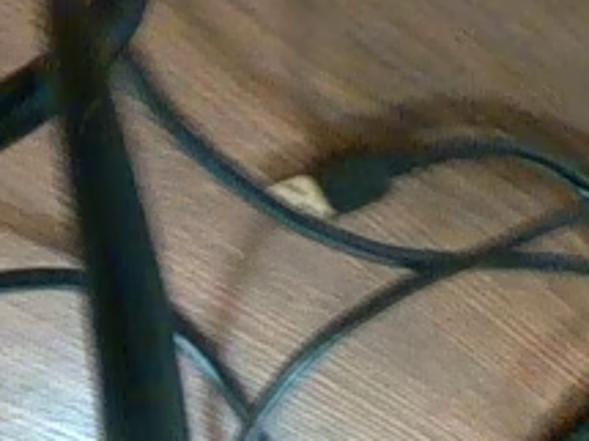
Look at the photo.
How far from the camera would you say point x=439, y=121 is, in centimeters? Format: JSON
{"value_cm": 25.3}
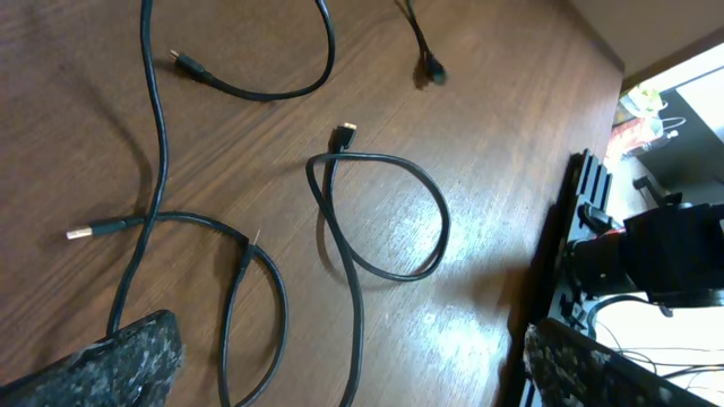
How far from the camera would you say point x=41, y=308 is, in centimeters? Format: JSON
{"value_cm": 21.7}
